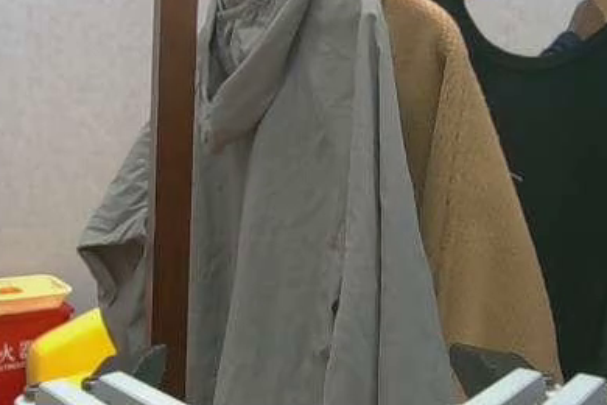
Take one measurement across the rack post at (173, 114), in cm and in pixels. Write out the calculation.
Physical span ≈ 4.5 cm
Edges: (151, 114), (193, 115)
Span in pixels = √((193 − 151)² + (115 − 114)²) = 42 px
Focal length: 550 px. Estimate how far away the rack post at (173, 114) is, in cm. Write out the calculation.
Distance from the camera = focal length × physical span / span in pixels = 550 × 4.5 / 42 = 58.9 cm
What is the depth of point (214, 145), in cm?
60.8
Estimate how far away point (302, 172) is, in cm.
49.4
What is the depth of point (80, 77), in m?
1.77
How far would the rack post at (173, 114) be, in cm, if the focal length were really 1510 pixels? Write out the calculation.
Distance from the camera = focal length × physical span / span in pixels = 1510 × 4.5 / 42 = 161.8 cm
